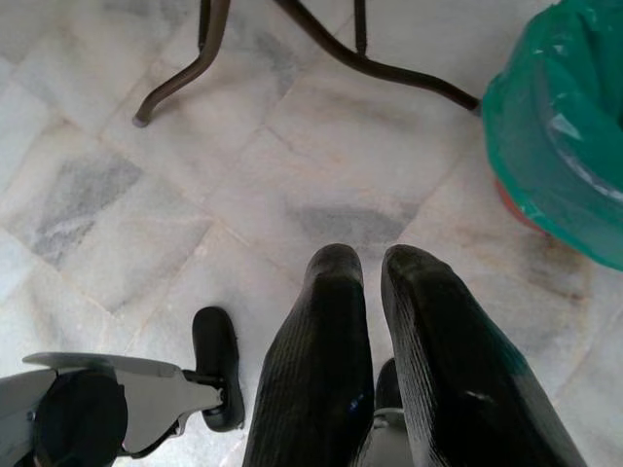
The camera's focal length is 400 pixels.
Which of the surface at column 447, row 84 and the pale marble floor tiles at column 116, row 196 is at the greater distance from the camera?
[a] the surface at column 447, row 84 [b] the pale marble floor tiles at column 116, row 196
b
Is the surface at column 196, row 230 more remote from the camera than the surface at column 112, row 447?
[a] Yes [b] No
a
Depth reading at the surface at column 543, row 136?
[a] 394 millimetres [b] 195 millimetres
a
Determine the distance from the pale marble floor tiles at column 116, row 196 to the surface at column 302, row 143.
[a] 372 millimetres [b] 1128 millimetres [c] 1964 millimetres [d] 648 millimetres
a
Need the farther of the surface at column 550, row 322 and the surface at column 148, row 433 from the camera.
[a] the surface at column 550, row 322 [b] the surface at column 148, row 433
a
